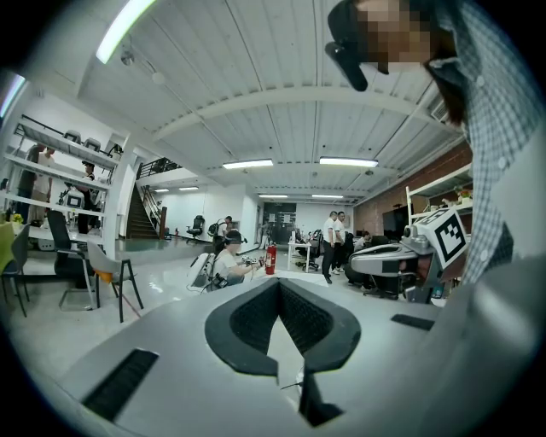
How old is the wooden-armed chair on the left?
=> I can't tell the chair's age from a photo.
How far from the camera would you say the spot at pixel (172, 295) is?
=> Around 139 centimeters
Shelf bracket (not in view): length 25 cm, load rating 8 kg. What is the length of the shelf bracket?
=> 25 cm
So how far away from us is the fire extinguisher at (269, 259) in this picture?
=> Around 180 centimeters
Where along the depth axis is the spot at pixel (386, 228), counting from the camera?
=> Around 273 centimeters
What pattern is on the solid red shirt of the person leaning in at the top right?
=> It's checked, not solid red.
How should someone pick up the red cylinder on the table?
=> Keep it upright and grip it firmly around the body or by its handle, without squeezing any lever.
The spot at pixel (358, 134) is how far from the camera?
=> Around 192 centimeters
